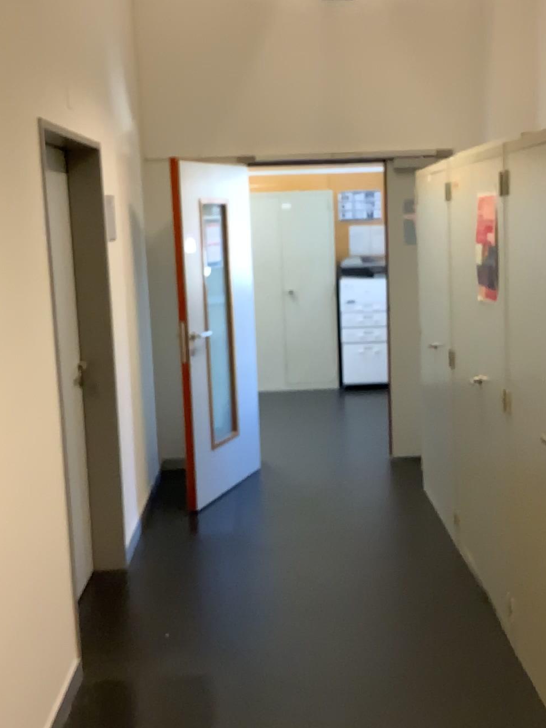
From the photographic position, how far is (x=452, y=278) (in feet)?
13.6

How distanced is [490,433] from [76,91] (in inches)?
86.0

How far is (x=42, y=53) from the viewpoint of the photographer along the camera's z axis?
311 cm

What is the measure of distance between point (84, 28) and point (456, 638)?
298cm

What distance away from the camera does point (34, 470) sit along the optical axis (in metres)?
2.81

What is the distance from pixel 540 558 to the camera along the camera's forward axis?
9.70 ft

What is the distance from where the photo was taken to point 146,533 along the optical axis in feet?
16.1

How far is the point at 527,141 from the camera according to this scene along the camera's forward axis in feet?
9.25

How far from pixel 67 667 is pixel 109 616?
26.1 inches

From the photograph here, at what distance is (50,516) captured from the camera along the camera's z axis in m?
3.02

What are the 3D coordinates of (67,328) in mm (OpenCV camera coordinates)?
(-876, -152, 3871)

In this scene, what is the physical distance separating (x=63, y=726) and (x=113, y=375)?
192 centimetres

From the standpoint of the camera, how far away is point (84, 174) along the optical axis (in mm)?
4146

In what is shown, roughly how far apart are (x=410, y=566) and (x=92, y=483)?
1.54 m

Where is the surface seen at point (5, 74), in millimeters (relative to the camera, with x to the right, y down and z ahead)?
(-786, -852, 2634)

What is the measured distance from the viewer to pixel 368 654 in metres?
3.42

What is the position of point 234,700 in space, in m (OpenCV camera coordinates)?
(-0.13, 1.16, 3.16)
